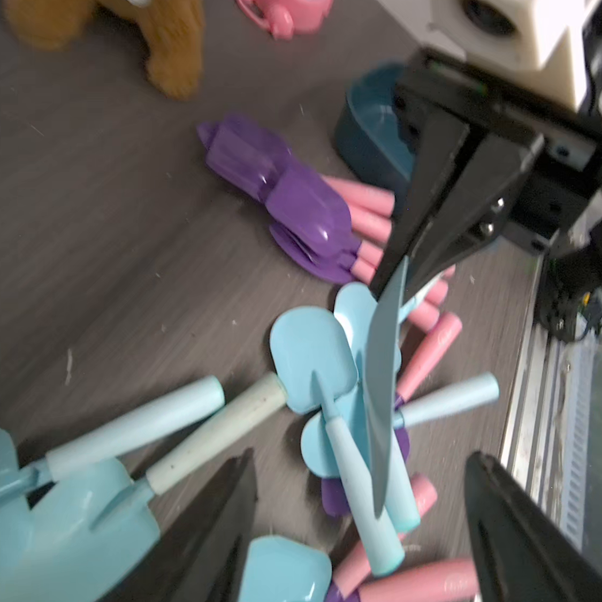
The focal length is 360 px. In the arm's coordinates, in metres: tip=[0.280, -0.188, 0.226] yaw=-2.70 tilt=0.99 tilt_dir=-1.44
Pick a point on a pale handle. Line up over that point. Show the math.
Pale handle: pixel (263, 397)
Where the gripper would land: (232, 469)
Offset right in the image ≈ 0.011 m
Offset up in the image ≈ 0.045 m
Image right, in the arm's axes = (cos(yaw), sin(yaw)) = (cos(-2.70), sin(-2.70)) = (-0.904, -0.427)
Image up, in the arm's axes = (-sin(yaw), cos(yaw)) = (0.427, -0.904)
Move = offset right × image right + offset up × image up = 0.011 × (-0.904, -0.427) + 0.045 × (0.427, -0.904) = (0.009, -0.045) m
Target = tip + move = (0.280, -0.188) + (0.009, -0.045) = (0.289, -0.233) m
Length of the move = √(0.009² + (-0.045)²) = 0.046 m
Lined up to begin with (within 0.02 m)? 0.046 ≥ 0.02, so no
